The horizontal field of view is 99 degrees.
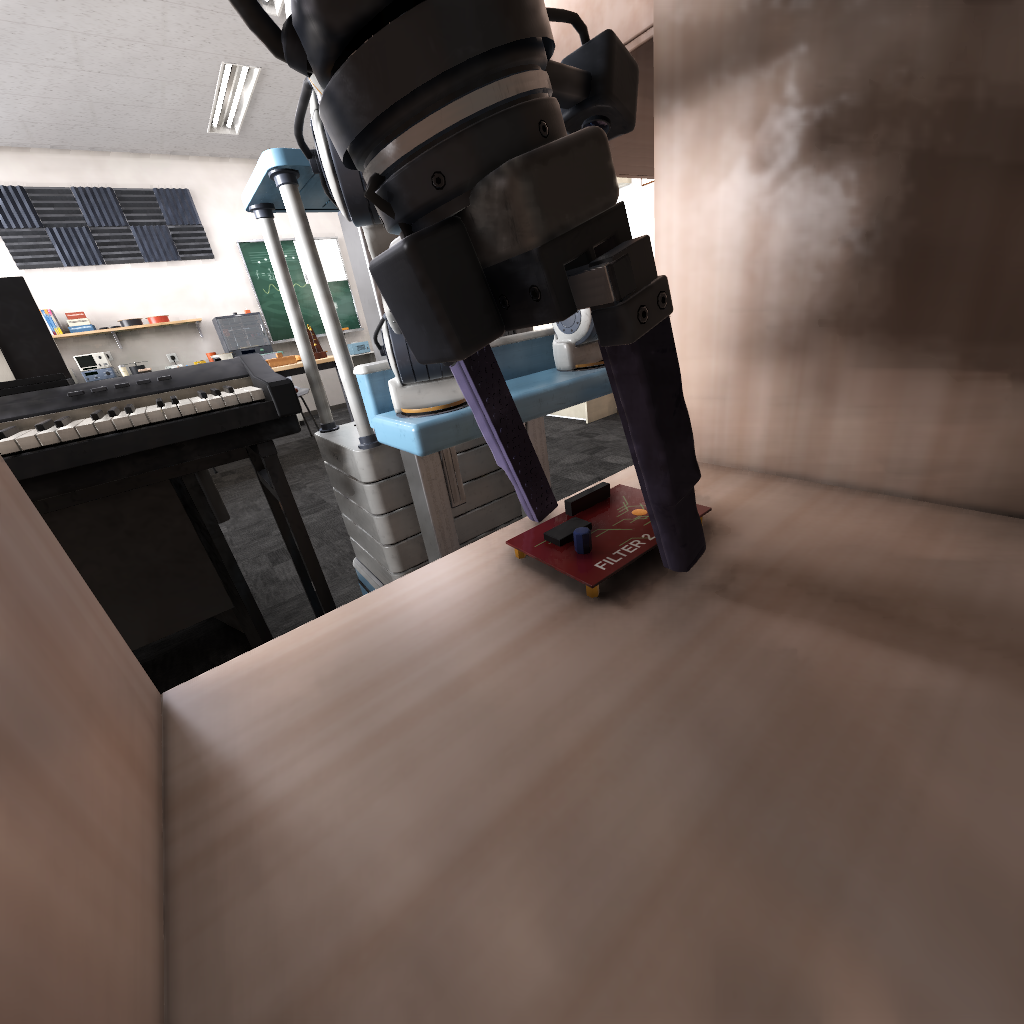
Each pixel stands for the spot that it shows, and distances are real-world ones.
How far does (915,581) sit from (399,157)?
22.7 centimetres

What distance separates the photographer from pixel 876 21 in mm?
174

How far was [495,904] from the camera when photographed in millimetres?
95

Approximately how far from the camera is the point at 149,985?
0.087 metres

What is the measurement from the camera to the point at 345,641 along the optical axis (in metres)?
0.184

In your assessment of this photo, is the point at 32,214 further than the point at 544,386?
Yes

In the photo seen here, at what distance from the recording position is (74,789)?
92 mm

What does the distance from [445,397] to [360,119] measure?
2.010 feet

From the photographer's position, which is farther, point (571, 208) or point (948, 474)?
point (948, 474)

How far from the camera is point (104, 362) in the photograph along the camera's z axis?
13.332 ft

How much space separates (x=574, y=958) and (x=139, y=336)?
19.607ft

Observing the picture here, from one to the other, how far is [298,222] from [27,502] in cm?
87.6

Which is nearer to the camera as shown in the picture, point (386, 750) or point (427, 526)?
point (386, 750)

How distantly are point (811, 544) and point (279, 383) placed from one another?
2.991 ft

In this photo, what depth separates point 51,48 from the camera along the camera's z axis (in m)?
2.610

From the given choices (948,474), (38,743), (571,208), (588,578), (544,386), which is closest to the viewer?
(38,743)

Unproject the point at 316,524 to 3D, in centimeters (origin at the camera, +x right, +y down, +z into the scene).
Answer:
(-100.0, 6.4, 221.8)

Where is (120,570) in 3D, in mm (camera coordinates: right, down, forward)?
(-947, 142, 1049)

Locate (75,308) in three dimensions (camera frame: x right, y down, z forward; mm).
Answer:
(-4067, -1896, 4041)

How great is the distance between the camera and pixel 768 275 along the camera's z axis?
0.235 meters

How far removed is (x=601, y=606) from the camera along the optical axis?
18.0 cm

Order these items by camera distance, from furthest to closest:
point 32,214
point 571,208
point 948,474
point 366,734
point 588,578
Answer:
point 32,214 > point 948,474 > point 588,578 > point 366,734 > point 571,208

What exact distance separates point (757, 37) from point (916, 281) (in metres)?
0.137
